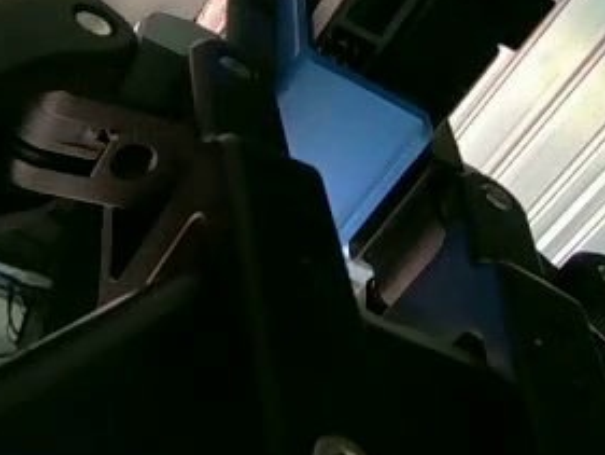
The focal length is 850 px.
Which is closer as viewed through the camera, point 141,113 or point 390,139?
point 141,113

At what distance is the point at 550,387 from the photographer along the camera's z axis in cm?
9.1

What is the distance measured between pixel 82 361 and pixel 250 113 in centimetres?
4.5

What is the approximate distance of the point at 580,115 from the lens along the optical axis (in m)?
0.519

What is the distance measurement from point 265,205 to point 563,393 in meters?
0.036

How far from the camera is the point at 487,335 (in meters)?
0.102

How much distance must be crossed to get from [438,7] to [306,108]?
2.4 centimetres

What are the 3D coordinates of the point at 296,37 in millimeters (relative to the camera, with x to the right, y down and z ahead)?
(-1, -29, 128)

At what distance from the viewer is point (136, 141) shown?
106 millimetres

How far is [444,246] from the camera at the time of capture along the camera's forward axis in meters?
0.124

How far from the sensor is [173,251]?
0.321 ft

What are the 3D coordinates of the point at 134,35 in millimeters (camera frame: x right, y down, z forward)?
(-22, -25, 108)

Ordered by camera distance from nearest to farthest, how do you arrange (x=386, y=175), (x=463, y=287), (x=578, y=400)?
(x=578, y=400), (x=463, y=287), (x=386, y=175)

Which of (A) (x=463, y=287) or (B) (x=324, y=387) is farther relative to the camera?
(A) (x=463, y=287)

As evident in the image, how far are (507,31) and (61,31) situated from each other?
0.064 meters

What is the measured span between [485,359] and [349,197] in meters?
0.044

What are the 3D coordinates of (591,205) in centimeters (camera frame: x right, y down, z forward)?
(18.6, -1.5, 56.2)

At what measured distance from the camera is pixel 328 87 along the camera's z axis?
126 millimetres

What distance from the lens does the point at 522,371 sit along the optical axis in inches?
3.64

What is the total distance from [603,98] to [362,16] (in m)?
0.425

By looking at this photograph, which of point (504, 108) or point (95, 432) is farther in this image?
point (504, 108)

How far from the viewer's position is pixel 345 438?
0.235 feet

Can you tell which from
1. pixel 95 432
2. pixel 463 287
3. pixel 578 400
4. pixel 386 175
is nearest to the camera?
pixel 95 432
